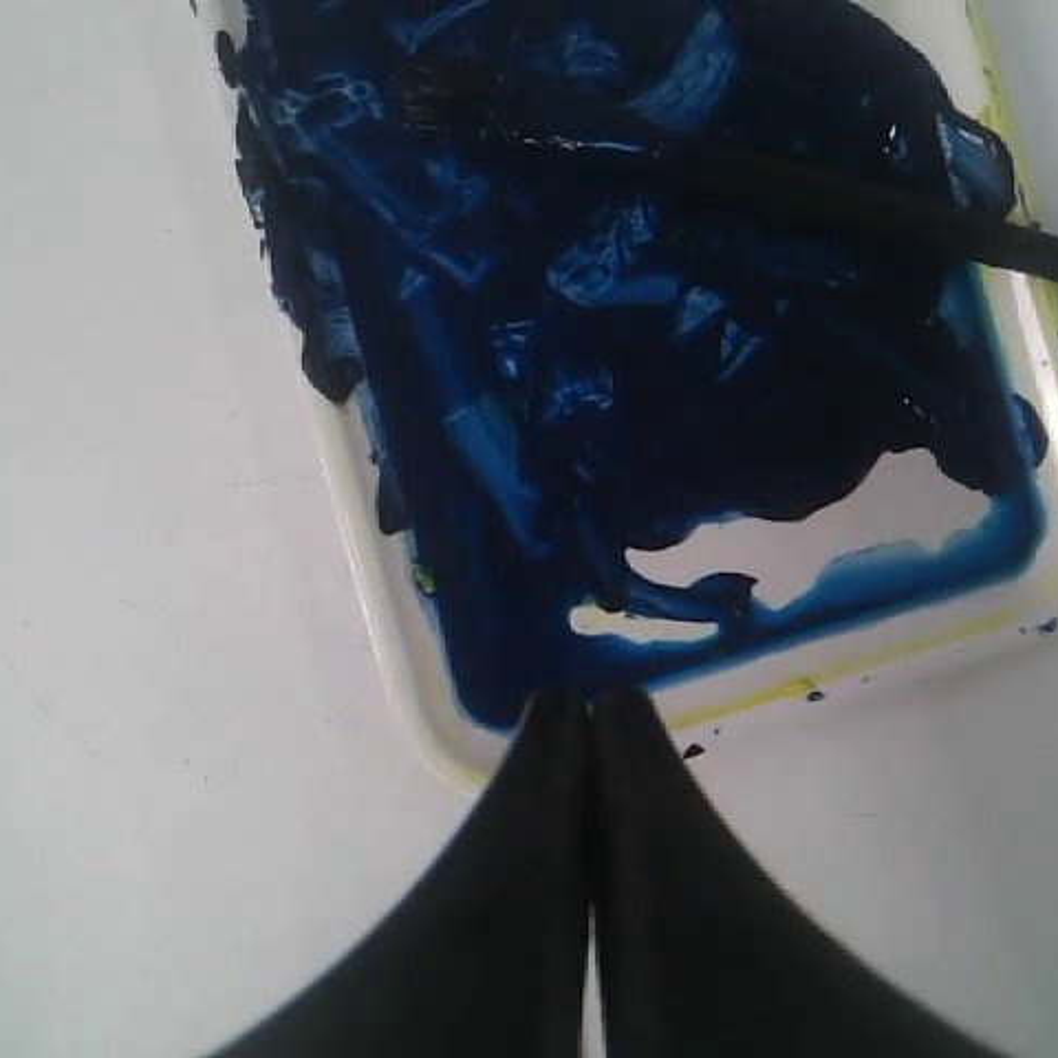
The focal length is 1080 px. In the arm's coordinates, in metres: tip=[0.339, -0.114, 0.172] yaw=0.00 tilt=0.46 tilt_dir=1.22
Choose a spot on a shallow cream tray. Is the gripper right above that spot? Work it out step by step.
Shallow cream tray: pixel (384, 642)
Where the gripper would land: (479, 651)
Error right in the image ≈ -0.023 m
Error up in the image ≈ 0.003 m
Image right, in the arm's axes = (cos(yaw), sin(yaw)) = (cos(0.00), sin(0.00)) = (1.000, 0.000)
Image up, in the arm's axes = (-sin(yaw), cos(yaw)) = (0.000, 1.000)
Move = error right × image right + error up × image up = -0.023 × (1.000, 0.000) + 0.003 × (0.000, 1.000) = (-0.023, 0.003) m
Goal = tip + move = (0.339, -0.114) + (-0.023, 0.003) = (0.316, -0.111) m
Distance to move = √((-0.023)² + 0.003²) = 0.023 m
Lined up (within 0.02 m)? 0.023 ≥ 0.02, so no
